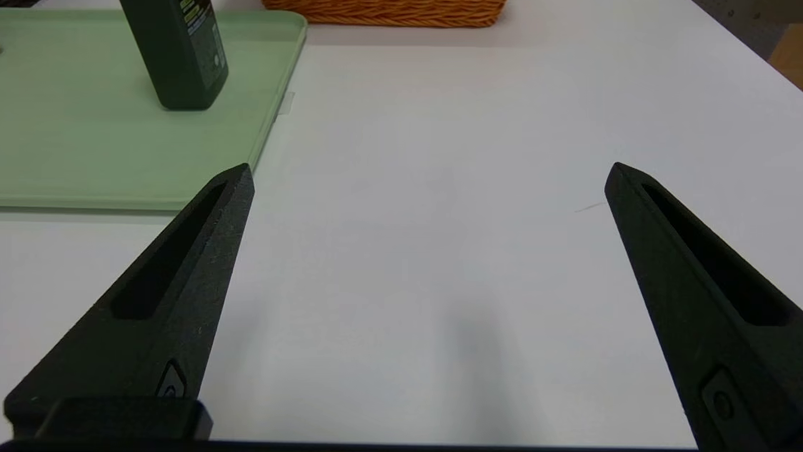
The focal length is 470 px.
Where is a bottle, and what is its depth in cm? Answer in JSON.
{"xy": [173, 31], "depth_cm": 29.3}
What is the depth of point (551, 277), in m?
0.230
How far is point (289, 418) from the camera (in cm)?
18.1
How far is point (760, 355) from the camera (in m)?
0.067
